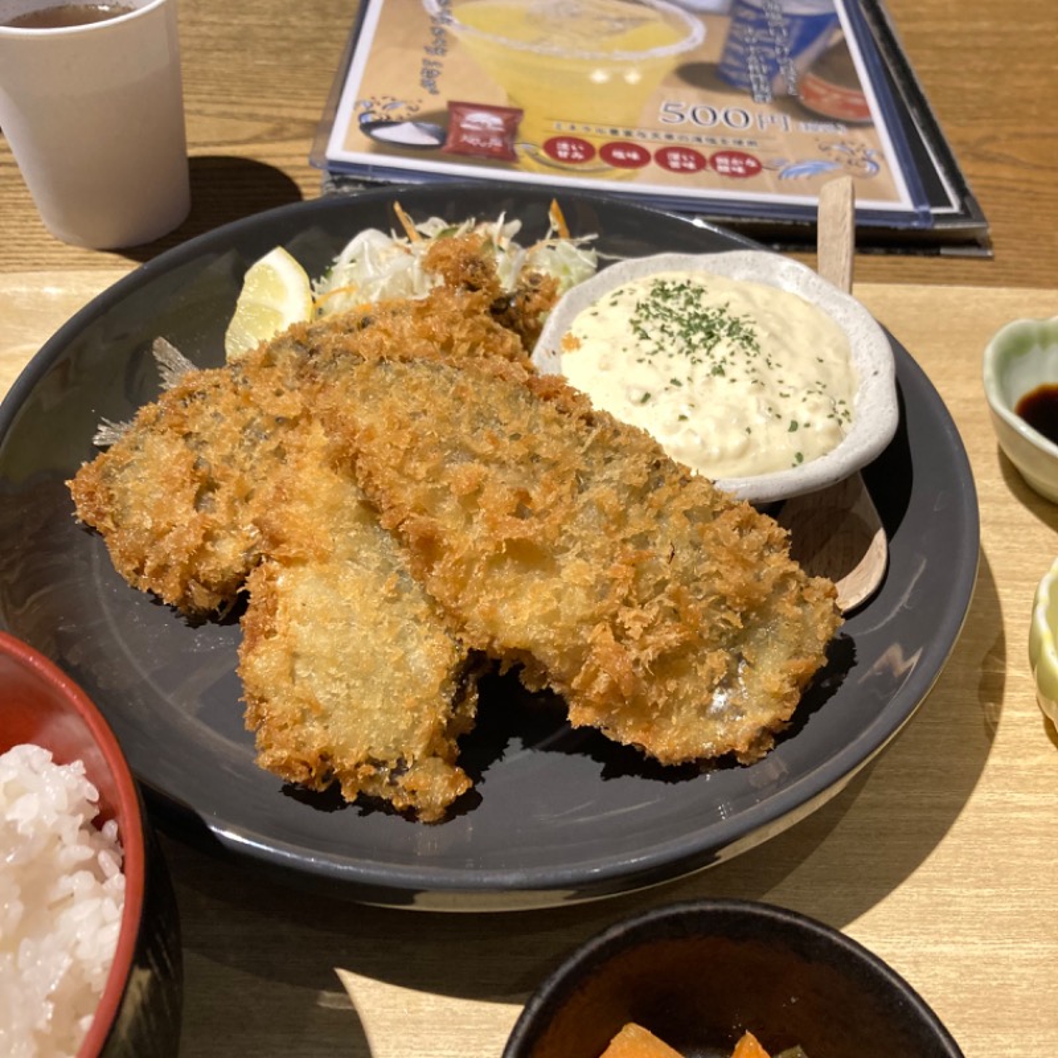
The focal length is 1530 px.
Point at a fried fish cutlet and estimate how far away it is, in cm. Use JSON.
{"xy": [304, 553], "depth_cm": 35.6}
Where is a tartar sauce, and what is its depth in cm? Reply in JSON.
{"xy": [716, 370], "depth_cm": 41.2}
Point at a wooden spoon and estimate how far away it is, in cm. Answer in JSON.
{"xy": [844, 505], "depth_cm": 40.7}
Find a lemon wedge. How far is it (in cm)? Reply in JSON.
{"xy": [267, 302], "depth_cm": 44.9}
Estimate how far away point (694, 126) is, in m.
0.579
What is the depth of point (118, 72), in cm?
46.3
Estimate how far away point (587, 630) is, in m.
0.342
